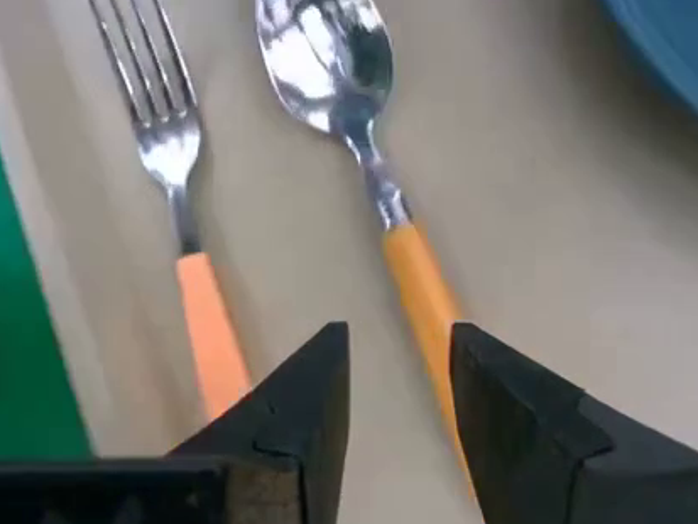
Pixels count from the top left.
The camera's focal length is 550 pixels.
An arrow in the image starts at the spoon seen at (x=325, y=43) and ends at the fork seen at (x=166, y=127). Ignoring vertical movement, which way does it point, left or right?
A. left
B. right
Answer: A
In a coordinate system for this image where y increases upward, would the spoon seen at (x=325, y=43) get a lower y value than the fork seen at (x=166, y=127)?
A. no
B. yes
Answer: A
Would a right-to-left scan of this photo reach the spoon seen at (x=325, y=43) before the fork seen at (x=166, y=127)?
A. no
B. yes
Answer: B
With a gradient filter shading the upper part of the frame, which of the fork seen at (x=166, y=127) or the spoon seen at (x=325, y=43) receives heavier shading?
A. the fork
B. the spoon
Answer: B
